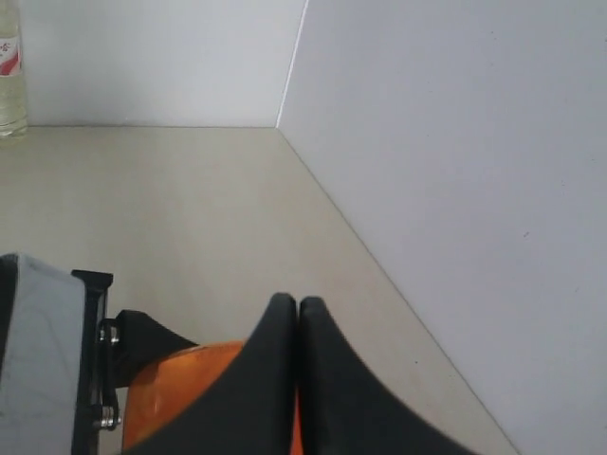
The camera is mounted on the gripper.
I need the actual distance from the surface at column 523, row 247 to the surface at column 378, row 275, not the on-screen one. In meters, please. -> 0.179 meters
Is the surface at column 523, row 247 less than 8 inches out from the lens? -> no
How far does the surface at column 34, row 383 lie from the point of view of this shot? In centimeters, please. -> 16.7 centimeters
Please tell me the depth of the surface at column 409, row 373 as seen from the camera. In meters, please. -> 0.467 meters
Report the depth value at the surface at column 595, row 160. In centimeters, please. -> 36.9 centimeters
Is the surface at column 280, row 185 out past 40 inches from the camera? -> no
